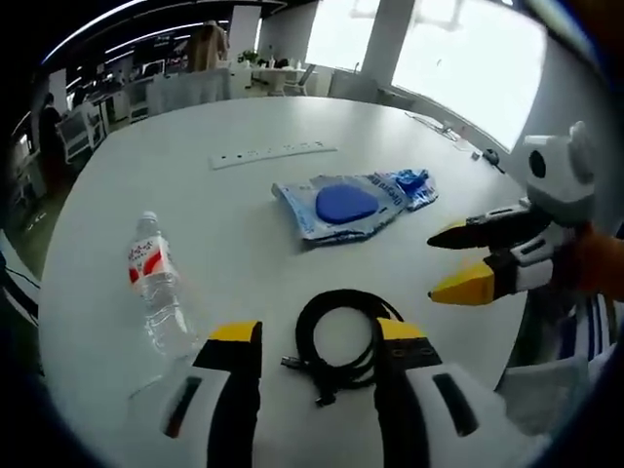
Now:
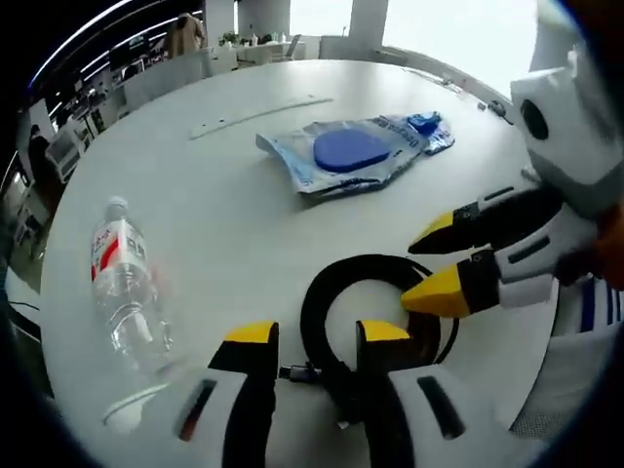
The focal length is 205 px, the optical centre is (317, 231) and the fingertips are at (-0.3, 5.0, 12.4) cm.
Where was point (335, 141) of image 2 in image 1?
[334, 196]
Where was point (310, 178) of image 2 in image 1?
[311, 227]
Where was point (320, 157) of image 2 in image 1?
[320, 209]
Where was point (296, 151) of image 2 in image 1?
[303, 201]
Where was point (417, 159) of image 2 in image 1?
[400, 215]
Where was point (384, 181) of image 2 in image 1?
[368, 234]
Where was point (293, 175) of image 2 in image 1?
[299, 223]
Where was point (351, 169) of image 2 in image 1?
[343, 222]
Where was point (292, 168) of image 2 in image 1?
[299, 217]
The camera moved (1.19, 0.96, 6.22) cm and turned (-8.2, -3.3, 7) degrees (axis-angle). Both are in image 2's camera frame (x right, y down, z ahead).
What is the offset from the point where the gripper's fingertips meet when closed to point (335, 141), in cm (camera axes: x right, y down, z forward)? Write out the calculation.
Same point in image 1: (334, 196)
Lens distortion: too large to triangulate
Estimated depth: about 24.0 cm
Right of the camera: about 2.3 cm
Down from the camera: about -11.3 cm
From the fingertips = (right, down, depth) - fingertips = (2.3, -11.3, 24.0) - (-0.3, 5.0, 12.4) = (2.6, -16.3, 11.6) cm
If I closed now, would that point be between the fingertips? no
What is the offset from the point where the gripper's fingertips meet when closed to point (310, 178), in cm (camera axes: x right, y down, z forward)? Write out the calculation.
Same point in image 1: (311, 227)
Lens distortion: too large to triangulate
Estimated depth: about 19.6 cm
Right of the camera = (x - centre x) * depth / focal length = (310 - 317) * 19.6 / 205 = -0.7 cm
Down from the camera = (y - centre y) * depth / focal length = (178 - 231) * 19.6 / 205 = -5.1 cm
From the fingertips = (right, down, depth) - fingertips = (-0.7, -5.1, 19.6) - (-0.3, 5.0, 12.4) = (-0.4, -10.1, 7.2) cm
If I closed now, would that point be between the fingertips? no
